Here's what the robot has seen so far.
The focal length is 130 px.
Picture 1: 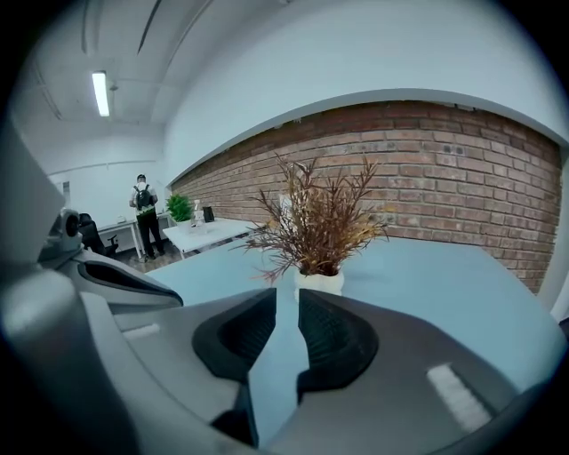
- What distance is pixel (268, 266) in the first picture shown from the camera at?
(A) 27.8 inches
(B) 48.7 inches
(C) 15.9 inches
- (C)
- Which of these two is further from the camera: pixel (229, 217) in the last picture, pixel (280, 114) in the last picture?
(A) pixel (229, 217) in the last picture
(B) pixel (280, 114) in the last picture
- (A)
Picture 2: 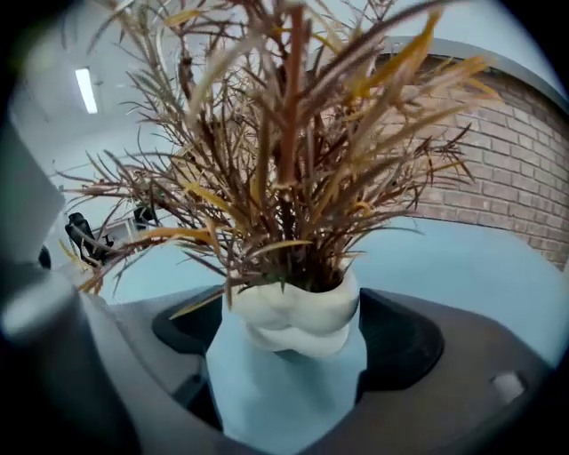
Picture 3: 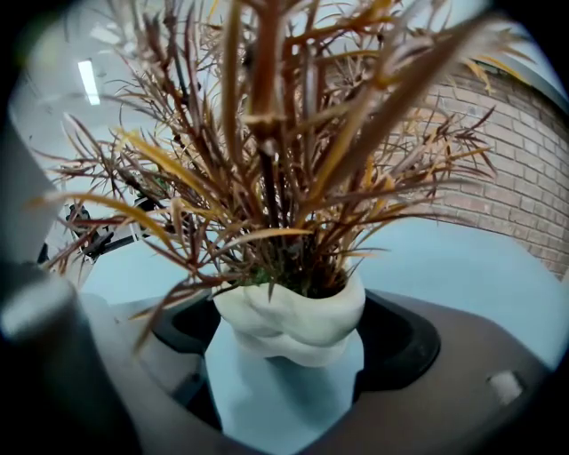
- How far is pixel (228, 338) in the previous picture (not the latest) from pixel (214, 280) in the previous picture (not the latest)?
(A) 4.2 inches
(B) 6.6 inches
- (A)
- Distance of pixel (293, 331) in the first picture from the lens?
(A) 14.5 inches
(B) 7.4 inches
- (B)
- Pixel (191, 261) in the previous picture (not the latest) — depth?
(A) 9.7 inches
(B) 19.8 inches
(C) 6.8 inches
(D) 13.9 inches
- (A)
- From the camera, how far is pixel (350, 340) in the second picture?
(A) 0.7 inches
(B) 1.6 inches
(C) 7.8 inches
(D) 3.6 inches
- (D)
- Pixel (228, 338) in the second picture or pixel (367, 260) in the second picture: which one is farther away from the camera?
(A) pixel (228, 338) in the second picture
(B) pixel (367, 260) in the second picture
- (B)
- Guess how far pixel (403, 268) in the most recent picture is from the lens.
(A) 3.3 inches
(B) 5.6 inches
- (B)
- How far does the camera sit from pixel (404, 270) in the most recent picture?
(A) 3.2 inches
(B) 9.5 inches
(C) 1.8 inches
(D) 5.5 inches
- (D)
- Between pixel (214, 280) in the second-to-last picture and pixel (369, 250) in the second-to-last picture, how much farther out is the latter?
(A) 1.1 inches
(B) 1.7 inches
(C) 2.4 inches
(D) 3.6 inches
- (B)
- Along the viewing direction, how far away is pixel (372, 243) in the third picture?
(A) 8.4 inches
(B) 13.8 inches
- (A)
